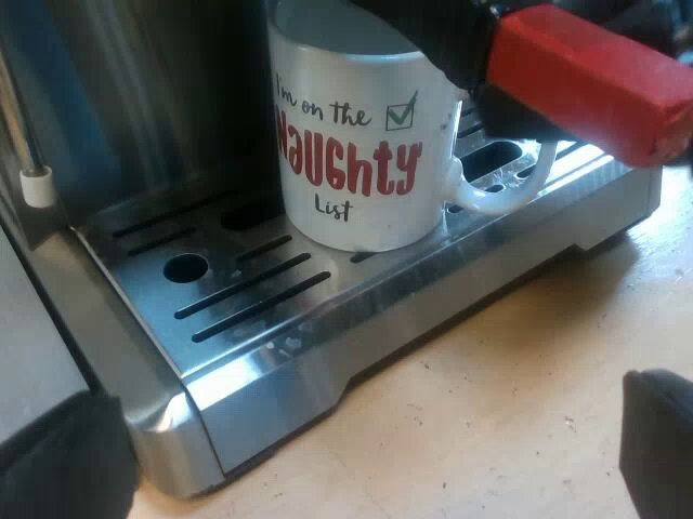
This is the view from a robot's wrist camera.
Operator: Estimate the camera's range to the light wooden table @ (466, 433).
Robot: 29.5 centimeters
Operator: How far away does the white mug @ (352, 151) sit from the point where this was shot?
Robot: 25.9 centimeters
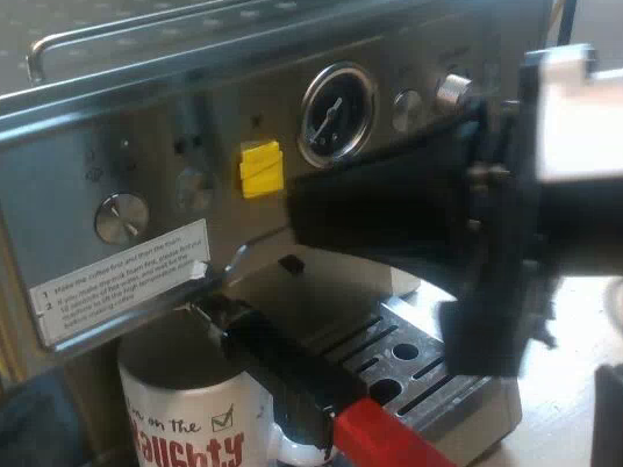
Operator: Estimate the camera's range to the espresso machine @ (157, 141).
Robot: 24.1 centimeters
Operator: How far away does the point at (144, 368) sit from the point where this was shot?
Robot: 35.5 centimeters
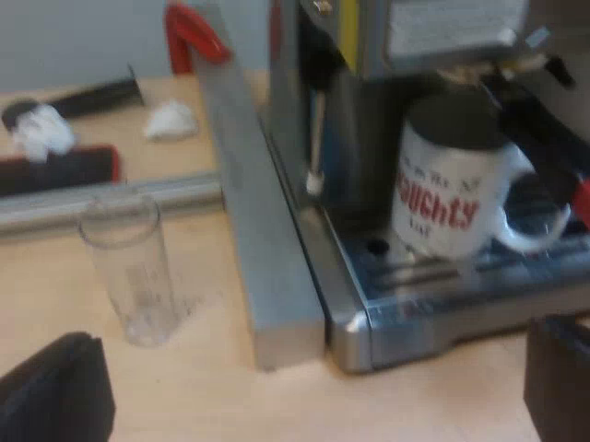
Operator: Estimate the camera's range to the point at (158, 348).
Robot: 42.5 centimeters
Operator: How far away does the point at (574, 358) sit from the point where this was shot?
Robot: 9.9 centimeters
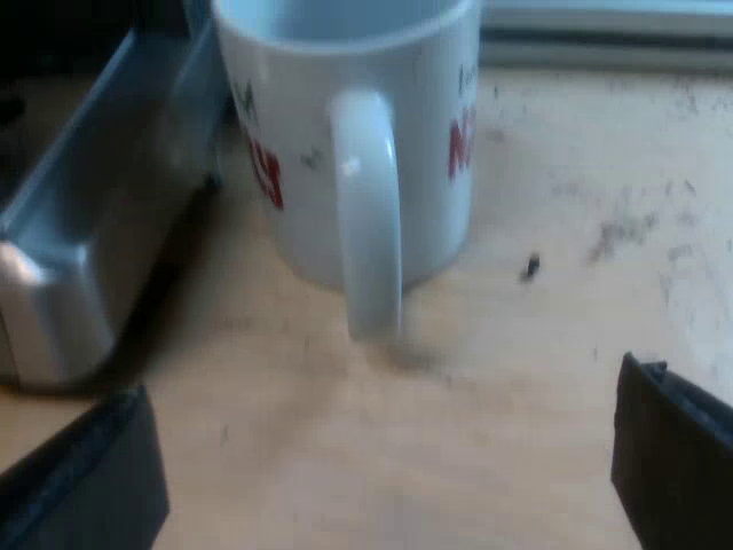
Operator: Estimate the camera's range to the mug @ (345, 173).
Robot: 17.7 centimeters
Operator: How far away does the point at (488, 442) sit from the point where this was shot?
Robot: 21.6 centimeters
